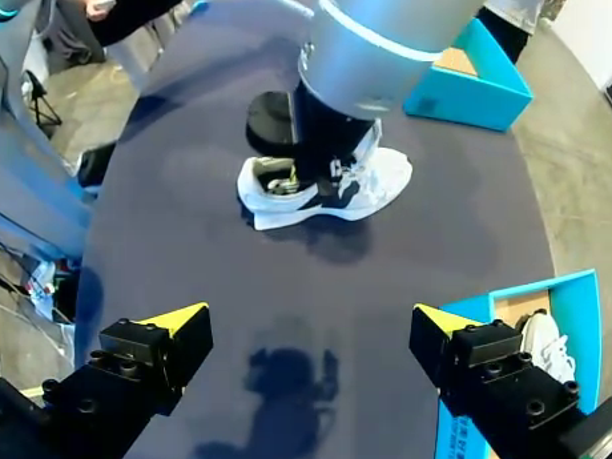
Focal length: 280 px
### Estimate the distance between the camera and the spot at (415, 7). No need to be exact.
0.10 m

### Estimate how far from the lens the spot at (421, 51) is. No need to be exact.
0.14 m

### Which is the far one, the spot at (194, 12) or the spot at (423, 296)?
the spot at (194, 12)

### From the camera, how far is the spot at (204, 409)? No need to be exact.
0.35 m

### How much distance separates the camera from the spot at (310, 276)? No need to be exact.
0.43 m

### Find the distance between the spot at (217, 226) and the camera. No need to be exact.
0.45 m

